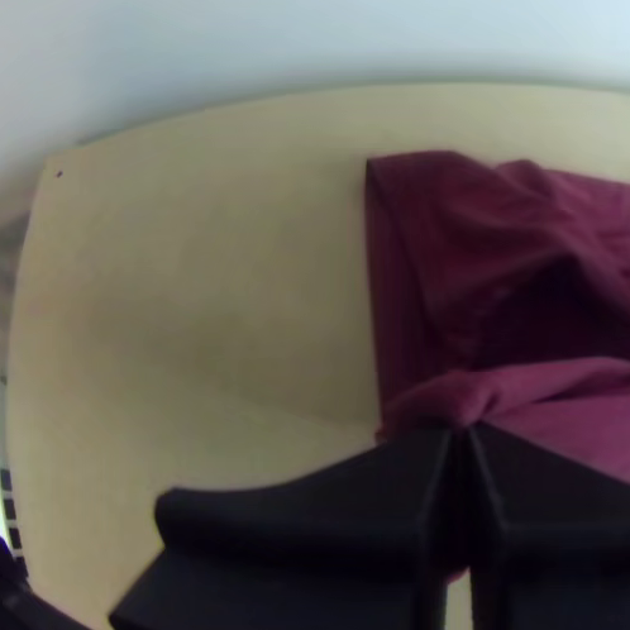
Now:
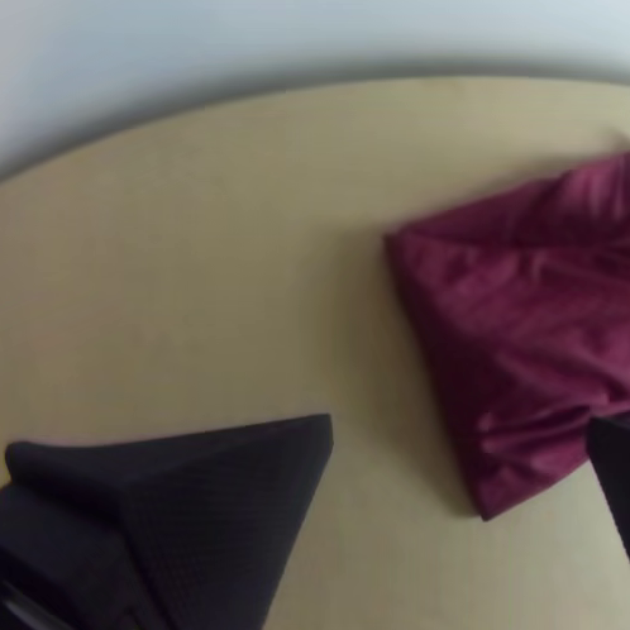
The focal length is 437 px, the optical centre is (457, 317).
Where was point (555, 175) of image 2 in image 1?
out of view
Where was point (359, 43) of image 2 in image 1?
[543, 57]
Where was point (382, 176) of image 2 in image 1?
[620, 163]
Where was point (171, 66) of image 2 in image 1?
[379, 43]
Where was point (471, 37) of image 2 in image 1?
[625, 65]
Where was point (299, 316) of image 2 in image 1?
hidden
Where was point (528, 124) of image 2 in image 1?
out of view
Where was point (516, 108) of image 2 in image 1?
out of view
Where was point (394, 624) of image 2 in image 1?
out of view
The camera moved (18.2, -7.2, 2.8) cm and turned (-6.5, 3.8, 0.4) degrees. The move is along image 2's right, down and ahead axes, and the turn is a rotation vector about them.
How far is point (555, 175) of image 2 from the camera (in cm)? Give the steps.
Same point in image 1: out of view, so can't triangulate
Estimated depth ≈ 36.5 cm
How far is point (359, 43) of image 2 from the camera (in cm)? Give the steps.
Same point in image 1: (543, 57)
Lens distortion: too large to triangulate
Estimated depth ≈ 40.4 cm
